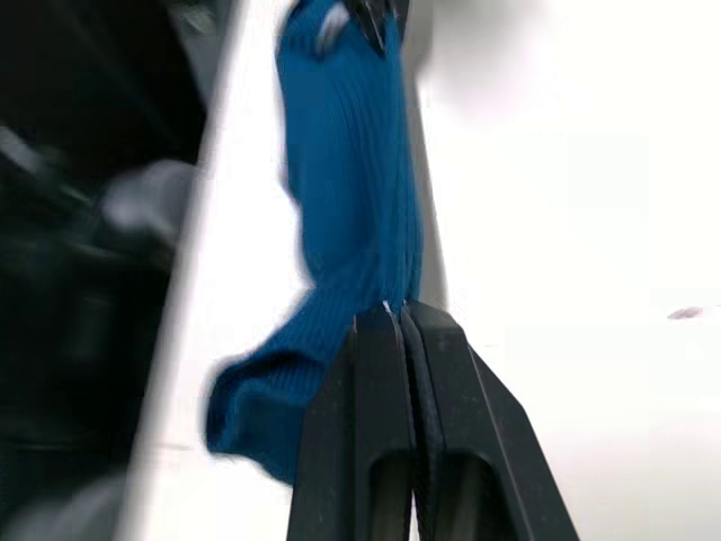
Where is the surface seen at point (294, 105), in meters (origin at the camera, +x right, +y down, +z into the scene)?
(-0.026, -0.066, 0.176)

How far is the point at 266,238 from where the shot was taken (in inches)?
6.49

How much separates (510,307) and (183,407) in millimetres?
108

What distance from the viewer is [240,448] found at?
9.4cm

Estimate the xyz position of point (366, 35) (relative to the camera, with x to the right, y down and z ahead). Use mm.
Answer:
(3, -94, 175)

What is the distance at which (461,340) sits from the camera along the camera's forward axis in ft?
0.238

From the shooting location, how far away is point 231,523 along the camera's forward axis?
0.122 metres

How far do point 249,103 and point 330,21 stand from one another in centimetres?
5.0

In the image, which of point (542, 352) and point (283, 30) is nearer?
point (542, 352)

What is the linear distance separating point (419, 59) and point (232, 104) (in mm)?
87

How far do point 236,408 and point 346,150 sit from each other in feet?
0.305

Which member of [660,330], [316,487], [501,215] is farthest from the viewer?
[501,215]

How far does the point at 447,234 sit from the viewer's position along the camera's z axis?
147 mm

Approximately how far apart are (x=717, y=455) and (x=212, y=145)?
198mm

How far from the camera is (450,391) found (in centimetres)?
6.4

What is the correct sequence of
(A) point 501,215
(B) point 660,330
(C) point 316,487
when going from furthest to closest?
1. (A) point 501,215
2. (B) point 660,330
3. (C) point 316,487

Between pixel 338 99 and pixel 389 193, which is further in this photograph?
pixel 338 99

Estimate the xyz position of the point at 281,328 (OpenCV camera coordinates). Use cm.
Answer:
(-1.8, 1.4, 10.3)

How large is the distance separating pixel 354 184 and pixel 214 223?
6.5cm

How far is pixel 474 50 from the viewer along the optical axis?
0.590 feet

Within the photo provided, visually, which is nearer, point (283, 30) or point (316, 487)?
point (316, 487)

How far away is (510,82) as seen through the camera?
0.168 meters

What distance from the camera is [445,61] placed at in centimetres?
18.1
